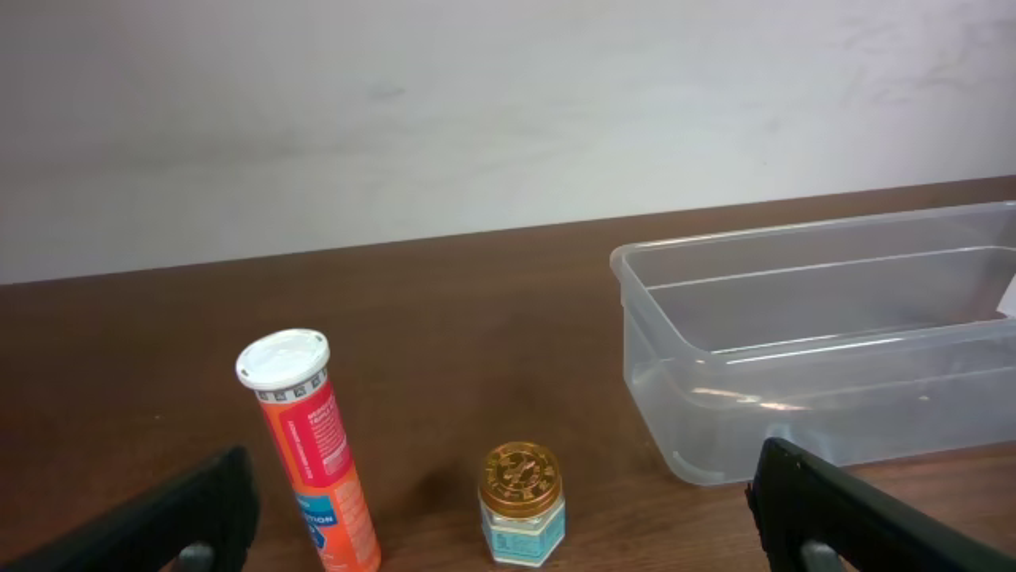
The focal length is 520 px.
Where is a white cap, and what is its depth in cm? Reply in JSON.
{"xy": [283, 358], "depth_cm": 19.7}
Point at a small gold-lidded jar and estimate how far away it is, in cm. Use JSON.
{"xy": [519, 477], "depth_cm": 24.3}
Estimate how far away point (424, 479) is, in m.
0.310
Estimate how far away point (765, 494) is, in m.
0.091
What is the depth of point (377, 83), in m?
0.538
